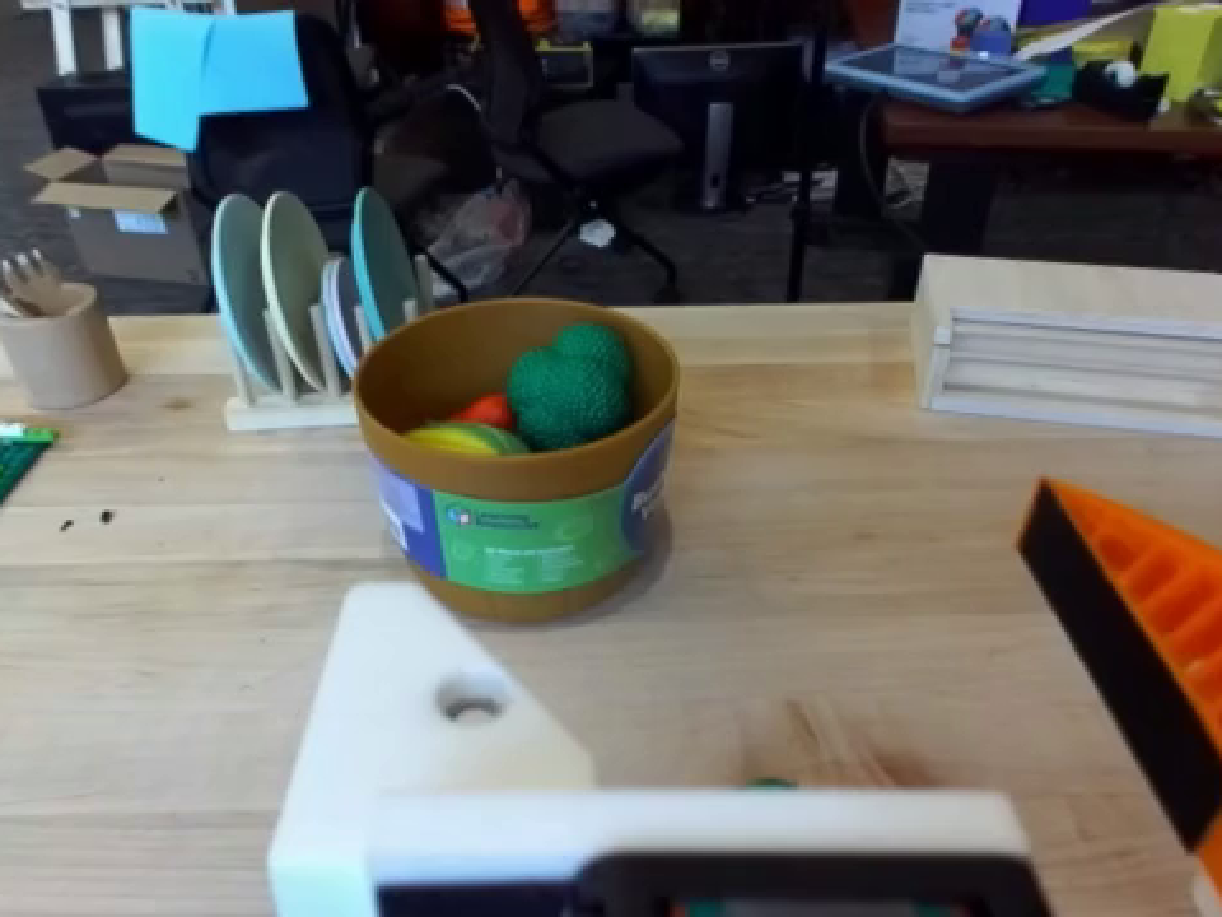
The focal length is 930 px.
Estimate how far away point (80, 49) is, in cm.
313.2
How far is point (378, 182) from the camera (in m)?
2.120
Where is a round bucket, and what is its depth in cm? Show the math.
Pixel: (528, 531)
Opposite edges: (378, 461), (668, 461)
Size in pixels = 668 − 378 = 290 px
Physical size ≈ 11.7 cm
Depth = focal length × physical size ÷ size in pixels = 930 × 11.7 ÷ 290 = 37.5 cm
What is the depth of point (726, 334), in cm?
63.0
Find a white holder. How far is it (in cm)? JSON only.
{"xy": [294, 408], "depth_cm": 53.7}
